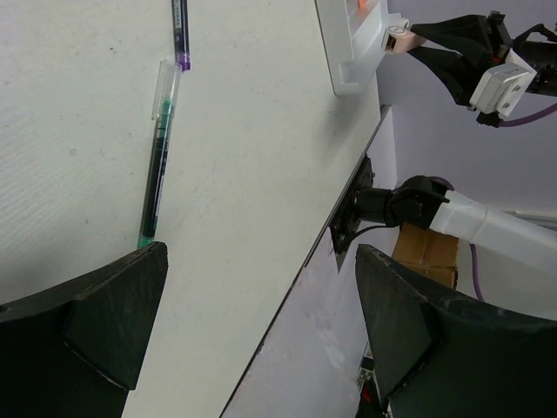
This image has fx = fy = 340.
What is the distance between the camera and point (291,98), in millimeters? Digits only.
409
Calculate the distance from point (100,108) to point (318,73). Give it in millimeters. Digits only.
324
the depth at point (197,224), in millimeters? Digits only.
299
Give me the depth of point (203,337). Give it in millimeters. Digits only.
323
